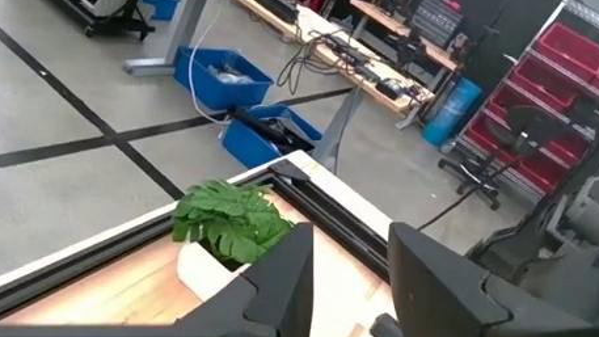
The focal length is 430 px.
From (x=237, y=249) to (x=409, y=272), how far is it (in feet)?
1.10

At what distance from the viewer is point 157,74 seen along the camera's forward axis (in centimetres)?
278.8

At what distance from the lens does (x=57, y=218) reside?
1520 mm

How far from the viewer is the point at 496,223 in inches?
139.76

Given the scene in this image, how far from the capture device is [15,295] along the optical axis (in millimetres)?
376

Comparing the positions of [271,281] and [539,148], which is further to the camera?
[539,148]

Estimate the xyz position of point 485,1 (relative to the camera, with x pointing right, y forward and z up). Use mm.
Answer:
(1869, 4170, 1668)

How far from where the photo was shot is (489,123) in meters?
4.19

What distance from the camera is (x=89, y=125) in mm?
2029

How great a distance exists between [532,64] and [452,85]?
788mm

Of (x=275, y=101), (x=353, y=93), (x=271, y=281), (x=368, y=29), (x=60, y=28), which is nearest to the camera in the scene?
(x=271, y=281)

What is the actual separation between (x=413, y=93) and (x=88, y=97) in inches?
65.56

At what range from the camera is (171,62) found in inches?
112.23

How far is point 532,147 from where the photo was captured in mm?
3947

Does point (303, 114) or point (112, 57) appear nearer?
point (112, 57)

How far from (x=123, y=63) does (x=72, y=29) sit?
1.406 ft

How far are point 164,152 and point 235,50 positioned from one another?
1.35m

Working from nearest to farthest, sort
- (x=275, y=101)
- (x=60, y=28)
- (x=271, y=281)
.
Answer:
(x=271, y=281)
(x=60, y=28)
(x=275, y=101)

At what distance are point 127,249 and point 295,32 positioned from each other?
1.71m

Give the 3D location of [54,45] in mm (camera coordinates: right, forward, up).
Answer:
(-1394, 2451, 702)

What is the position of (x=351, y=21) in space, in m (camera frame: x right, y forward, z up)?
(0.582, 4.655, 1.615)

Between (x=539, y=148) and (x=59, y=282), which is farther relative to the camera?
(x=539, y=148)

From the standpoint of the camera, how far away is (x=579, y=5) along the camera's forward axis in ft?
12.74
